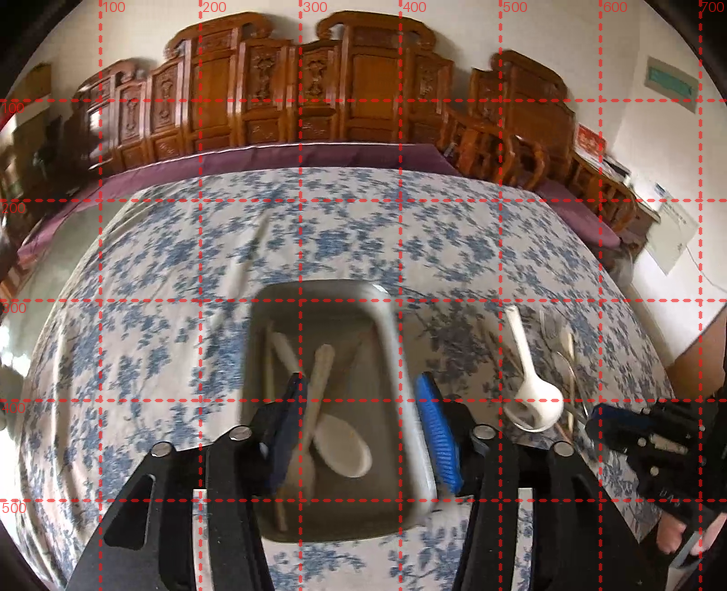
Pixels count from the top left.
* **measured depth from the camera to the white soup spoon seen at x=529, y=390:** 24.5 cm
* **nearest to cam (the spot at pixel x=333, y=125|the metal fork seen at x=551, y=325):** the metal fork seen at x=551, y=325
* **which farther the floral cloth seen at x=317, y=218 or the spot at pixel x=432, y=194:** the spot at pixel x=432, y=194
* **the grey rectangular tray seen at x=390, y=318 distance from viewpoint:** 23.7 cm
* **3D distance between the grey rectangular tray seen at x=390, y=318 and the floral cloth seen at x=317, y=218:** 25.2 cm
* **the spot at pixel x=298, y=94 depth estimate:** 88.9 cm
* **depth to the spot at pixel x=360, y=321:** 28.6 cm
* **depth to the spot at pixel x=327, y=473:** 19.4 cm
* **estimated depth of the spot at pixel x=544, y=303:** 34.8 cm
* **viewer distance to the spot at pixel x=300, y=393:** 10.7 cm
